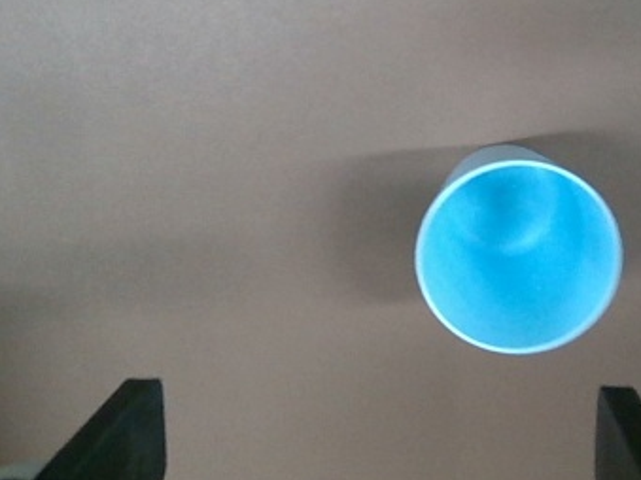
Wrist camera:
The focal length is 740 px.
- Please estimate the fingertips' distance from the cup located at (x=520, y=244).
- 20.3 centimeters
